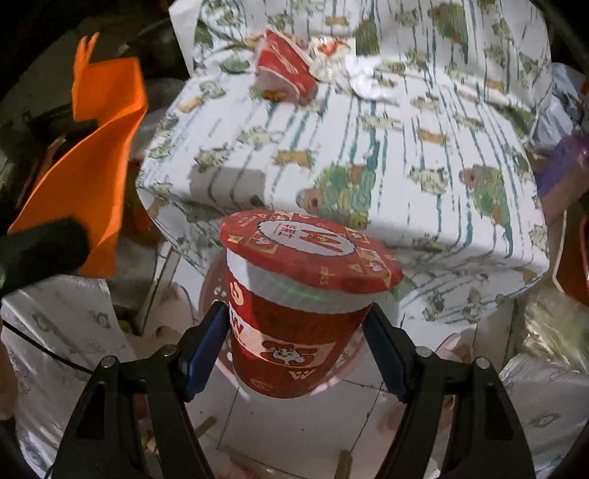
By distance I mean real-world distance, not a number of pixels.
* **Euclidean distance pixel column 408, row 112 to pixel column 137, row 174:** 23.6 inches
* **deeper of pixel column 455, row 241 and pixel column 391, row 365:** pixel column 455, row 241
* **pixel column 315, row 157 camera depth:** 8.2 inches
* **pixel column 408, row 112 depth estimate:** 8.4 inches
* **pixel column 137, row 174 depth (from camera):** 18.2 inches
* **pixel column 434, row 350 range from camera:** 15.3 inches
* **3D distance between pixel column 315, row 157 and pixel column 455, row 241:** 5.9 inches
* **pixel column 279, row 434 depth (from camera):** 15.2 inches
